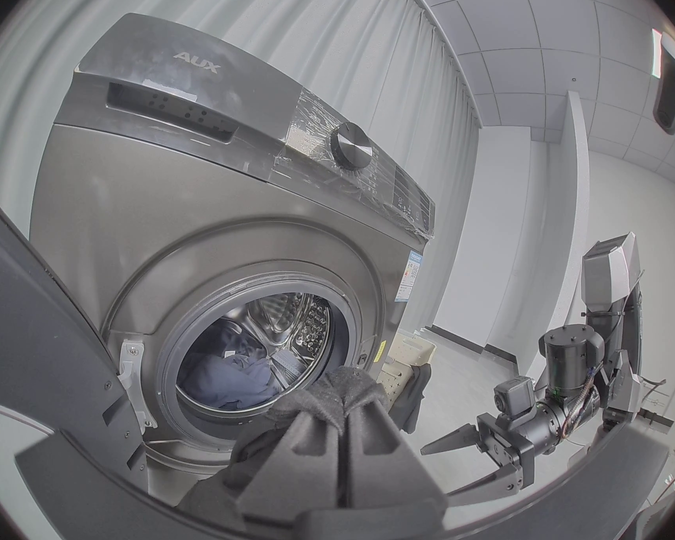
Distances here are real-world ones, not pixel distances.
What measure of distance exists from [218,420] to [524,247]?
9.571 ft

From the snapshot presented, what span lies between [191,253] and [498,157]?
10.629 feet

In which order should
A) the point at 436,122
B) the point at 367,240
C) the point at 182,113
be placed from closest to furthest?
the point at 182,113 → the point at 367,240 → the point at 436,122

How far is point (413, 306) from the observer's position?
5.987 feet

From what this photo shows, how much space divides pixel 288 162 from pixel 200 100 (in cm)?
9.9

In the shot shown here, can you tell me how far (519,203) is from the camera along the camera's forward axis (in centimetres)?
184.1

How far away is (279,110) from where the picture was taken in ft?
0.533

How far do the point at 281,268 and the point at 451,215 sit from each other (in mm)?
2175

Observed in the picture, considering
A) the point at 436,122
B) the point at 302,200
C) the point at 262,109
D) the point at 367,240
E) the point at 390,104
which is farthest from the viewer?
the point at 436,122

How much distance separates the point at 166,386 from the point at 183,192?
20.9 centimetres

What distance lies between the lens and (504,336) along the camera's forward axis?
194.8 cm

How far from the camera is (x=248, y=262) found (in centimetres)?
20.8

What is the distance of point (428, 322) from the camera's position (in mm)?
2341

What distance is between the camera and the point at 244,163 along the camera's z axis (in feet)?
0.532

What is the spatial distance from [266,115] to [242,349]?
60.8 cm

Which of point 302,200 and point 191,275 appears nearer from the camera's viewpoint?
point 191,275

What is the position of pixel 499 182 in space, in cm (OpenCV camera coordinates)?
(202.7, -109.2, 199.9)

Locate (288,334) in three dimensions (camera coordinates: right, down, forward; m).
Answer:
(-0.159, 0.211, 0.639)

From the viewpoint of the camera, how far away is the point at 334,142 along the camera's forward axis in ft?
0.674

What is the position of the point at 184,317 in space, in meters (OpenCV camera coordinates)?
(-0.154, 0.048, 0.173)

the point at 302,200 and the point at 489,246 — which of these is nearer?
the point at 302,200

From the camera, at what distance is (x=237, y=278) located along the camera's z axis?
0.204m

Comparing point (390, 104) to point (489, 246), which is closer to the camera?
point (390, 104)
